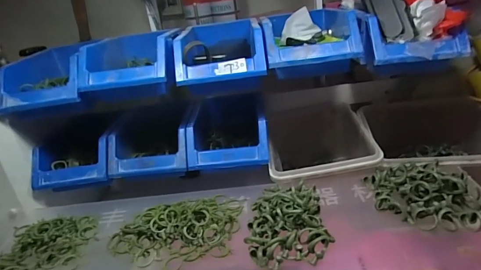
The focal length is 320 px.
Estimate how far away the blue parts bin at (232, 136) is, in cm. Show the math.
Endpoints: (185, 132), (267, 132)
Physical span ≈ 13.8 cm
Span in the image = 267 − 185 = 82 px
Depth = focal length × physical span ÷ span in the image = 320 × 13.8 ÷ 82 = 53.9 cm
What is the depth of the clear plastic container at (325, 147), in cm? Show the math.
Endpoints: (268, 170), (381, 149)
Physical span ≈ 20.0 cm
Span in the image = √((381 − 268)² + (170 − 149)²) = 115 px
Depth = focal length × physical span ÷ span in the image = 320 × 20.0 ÷ 115 = 55.7 cm
